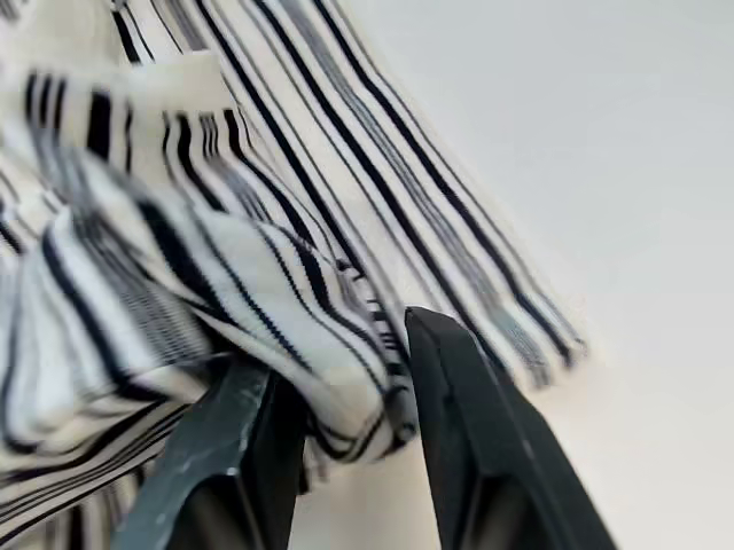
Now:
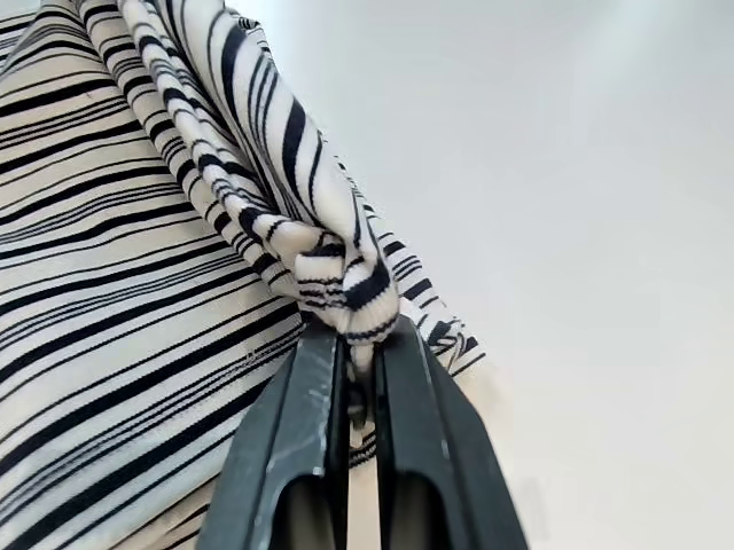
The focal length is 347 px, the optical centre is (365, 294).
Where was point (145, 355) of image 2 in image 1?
out of view
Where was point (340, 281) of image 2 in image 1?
moved
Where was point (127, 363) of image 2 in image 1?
out of view
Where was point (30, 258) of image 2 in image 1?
out of view
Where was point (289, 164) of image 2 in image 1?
moved
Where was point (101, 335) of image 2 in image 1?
out of view
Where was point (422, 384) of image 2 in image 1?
on the gripper
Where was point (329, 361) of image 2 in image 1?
moved
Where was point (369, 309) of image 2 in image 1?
moved
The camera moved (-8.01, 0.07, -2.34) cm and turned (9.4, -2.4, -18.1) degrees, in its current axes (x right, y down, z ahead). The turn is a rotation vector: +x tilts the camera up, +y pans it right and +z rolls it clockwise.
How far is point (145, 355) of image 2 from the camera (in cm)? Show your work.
Match in image 1: out of view, so can't triangulate
Depth by eye ≈ 9.7 cm
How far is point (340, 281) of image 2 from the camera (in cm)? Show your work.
Match in image 1: it moved, so can't triangulate
Depth by eye ≈ 7.2 cm
